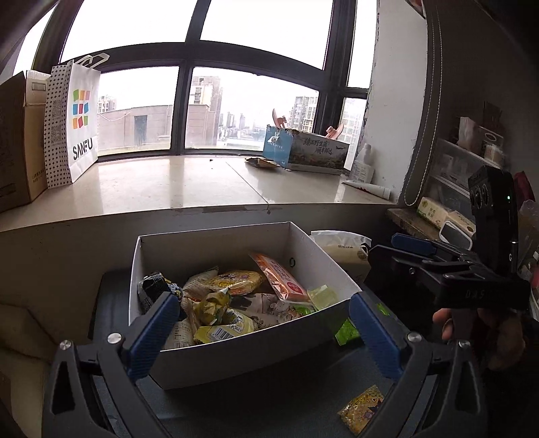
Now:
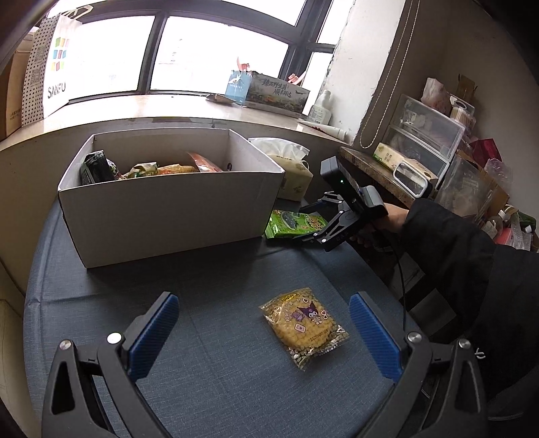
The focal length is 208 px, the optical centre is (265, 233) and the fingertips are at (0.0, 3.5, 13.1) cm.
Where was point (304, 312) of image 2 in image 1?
[373, 410]
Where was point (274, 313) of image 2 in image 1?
[349, 416]
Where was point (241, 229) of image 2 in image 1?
[315, 341]
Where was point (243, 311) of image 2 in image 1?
[322, 418]
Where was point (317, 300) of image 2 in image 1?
[382, 396]
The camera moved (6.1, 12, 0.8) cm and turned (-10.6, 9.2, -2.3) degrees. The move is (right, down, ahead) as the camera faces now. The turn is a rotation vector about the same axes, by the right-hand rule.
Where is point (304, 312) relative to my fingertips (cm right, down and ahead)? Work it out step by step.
Match in image 1: (373, 410)
Lens distortion: too large to triangulate
Estimated depth ≈ 23.6 cm
Right of the camera ≈ 4.6 cm
Down from the camera ≈ 9.5 cm
Offset = (right, down, depth) − fingertips = (4.6, 9.5, 23.6) − (0.0, 3.5, 13.1) = (4.6, 6.0, 10.5) cm
Between the fingers? no
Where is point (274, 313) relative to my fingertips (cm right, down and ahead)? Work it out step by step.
Match in image 1: (349, 416)
Lens distortion: too large to triangulate
Estimated depth ≈ 22.9 cm
Right of the camera ≈ 1.0 cm
Down from the camera ≈ 9.3 cm
Offset = (right, down, depth) − fingertips = (1.0, 9.3, 22.9) − (0.0, 3.5, 13.1) = (1.0, 5.8, 9.8) cm
Between the fingers? no
